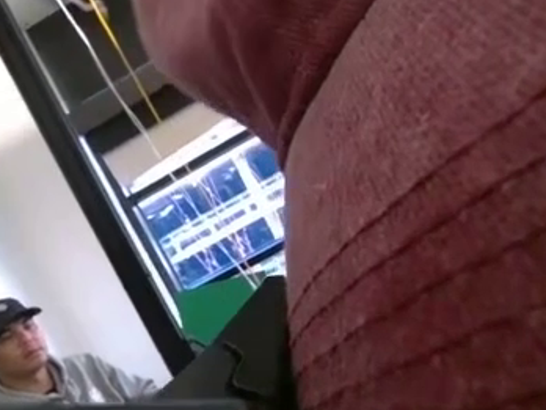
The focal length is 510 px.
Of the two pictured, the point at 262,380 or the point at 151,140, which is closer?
the point at 262,380

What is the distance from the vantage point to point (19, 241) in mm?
3463

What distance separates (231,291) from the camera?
3.544 metres

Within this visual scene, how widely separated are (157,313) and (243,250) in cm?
291.4

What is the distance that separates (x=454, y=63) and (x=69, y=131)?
74.3 centimetres

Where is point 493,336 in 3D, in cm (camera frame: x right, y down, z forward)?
(2.2, 1.3, 5.1)

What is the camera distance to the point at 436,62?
0.065 meters

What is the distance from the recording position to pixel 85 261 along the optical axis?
3.406 metres

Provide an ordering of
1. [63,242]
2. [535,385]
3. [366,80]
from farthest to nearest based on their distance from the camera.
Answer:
[63,242] → [366,80] → [535,385]

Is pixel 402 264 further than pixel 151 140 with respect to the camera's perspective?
No

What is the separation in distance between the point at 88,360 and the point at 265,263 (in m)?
2.053

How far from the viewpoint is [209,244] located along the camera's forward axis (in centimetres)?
365.7

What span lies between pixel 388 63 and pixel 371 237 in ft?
0.083

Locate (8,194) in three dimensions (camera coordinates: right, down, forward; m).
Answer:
(-1.840, -0.076, 3.474)

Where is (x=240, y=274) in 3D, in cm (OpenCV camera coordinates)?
(-23.1, 49.1, 362.8)

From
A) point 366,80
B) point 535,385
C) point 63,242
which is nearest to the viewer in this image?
point 535,385

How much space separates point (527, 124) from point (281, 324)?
4.6cm

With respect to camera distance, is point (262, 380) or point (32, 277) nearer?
point (262, 380)

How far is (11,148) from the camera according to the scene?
3485 mm

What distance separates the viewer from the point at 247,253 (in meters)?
3.638

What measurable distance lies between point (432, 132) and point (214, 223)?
3.618 m

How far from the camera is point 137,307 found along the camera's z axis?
2.404ft

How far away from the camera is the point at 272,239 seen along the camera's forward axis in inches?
142.64
